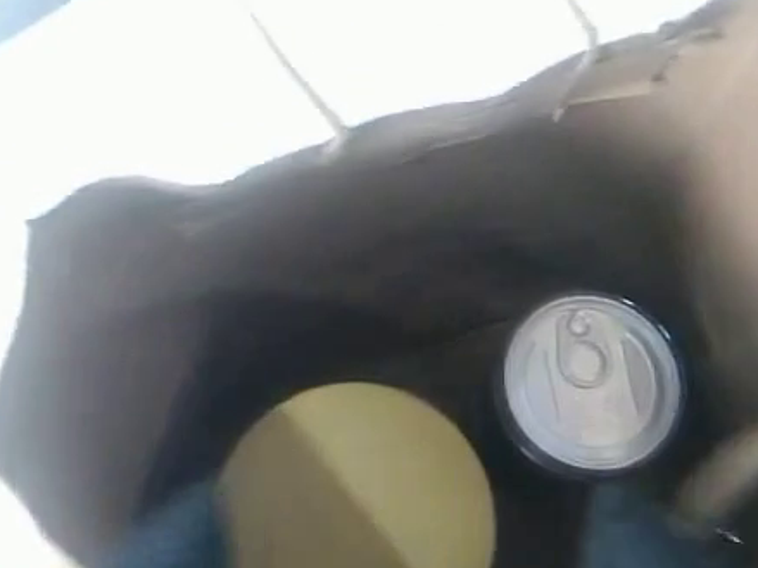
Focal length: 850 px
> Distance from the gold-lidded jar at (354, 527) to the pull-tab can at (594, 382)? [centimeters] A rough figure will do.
11cm
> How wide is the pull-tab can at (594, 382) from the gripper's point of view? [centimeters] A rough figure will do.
7cm
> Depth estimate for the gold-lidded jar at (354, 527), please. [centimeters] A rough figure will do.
27cm
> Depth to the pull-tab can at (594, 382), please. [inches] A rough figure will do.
13in
